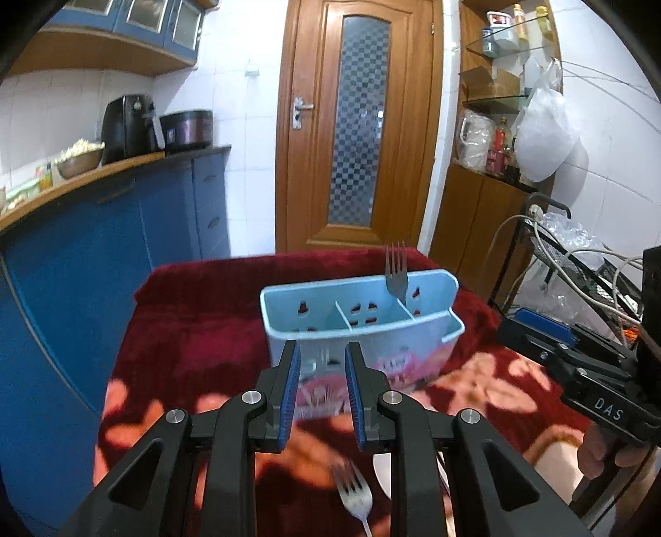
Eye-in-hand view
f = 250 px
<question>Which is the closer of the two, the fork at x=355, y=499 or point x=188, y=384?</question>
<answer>It looks like the fork at x=355, y=499 is nearer.</answer>
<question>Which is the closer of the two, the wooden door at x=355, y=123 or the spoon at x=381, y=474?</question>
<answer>It looks like the spoon is nearer.</answer>
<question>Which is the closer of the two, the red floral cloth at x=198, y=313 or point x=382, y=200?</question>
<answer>It looks like the red floral cloth at x=198, y=313 is nearer.</answer>
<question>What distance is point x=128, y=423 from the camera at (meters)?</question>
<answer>0.172m.</answer>
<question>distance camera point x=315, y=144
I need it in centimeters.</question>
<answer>120.3cm from the camera.</answer>
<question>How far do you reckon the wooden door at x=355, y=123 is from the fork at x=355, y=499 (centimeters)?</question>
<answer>About 142.4cm.</answer>
